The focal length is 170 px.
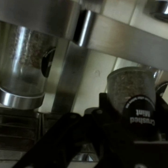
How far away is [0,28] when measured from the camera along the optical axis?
0.154 metres

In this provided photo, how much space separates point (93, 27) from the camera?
0.382ft

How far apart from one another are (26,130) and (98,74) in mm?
108

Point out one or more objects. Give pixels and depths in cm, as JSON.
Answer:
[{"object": "rail", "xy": [144, 47], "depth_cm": 12.9}, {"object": "mint jar", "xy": [130, 88], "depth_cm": 14.0}, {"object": "upright bracket", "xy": [69, 74], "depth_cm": 20.9}, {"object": "black-labelled jar", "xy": [161, 88], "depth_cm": 19.3}, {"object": "label", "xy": [140, 109], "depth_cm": 13.0}]

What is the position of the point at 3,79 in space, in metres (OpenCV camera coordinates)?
(-0.073, -0.004, 0.162)

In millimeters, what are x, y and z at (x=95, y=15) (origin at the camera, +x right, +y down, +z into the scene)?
(8, -46, 115)

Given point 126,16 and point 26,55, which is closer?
point 26,55

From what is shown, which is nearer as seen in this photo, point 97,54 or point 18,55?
point 18,55

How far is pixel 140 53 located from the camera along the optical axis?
13.0cm

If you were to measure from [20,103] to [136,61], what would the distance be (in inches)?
4.26

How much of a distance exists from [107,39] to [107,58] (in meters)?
0.097

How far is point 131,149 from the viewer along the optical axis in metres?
0.078

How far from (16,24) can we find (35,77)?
63 millimetres

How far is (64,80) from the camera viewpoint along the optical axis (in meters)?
0.211

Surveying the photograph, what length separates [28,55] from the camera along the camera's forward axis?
0.152m

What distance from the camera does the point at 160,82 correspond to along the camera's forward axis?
19.2 cm

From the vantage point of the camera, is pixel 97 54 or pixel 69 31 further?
pixel 97 54

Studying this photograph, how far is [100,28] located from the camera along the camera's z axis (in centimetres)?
11.7
